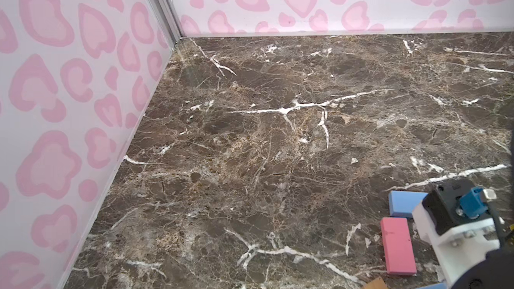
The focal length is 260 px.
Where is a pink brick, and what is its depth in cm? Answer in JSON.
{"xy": [396, 231], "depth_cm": 31.1}
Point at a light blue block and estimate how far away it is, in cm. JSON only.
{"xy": [404, 199], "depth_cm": 33.1}
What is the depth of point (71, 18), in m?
0.377
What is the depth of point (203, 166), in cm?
40.1
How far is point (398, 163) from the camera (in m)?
0.374
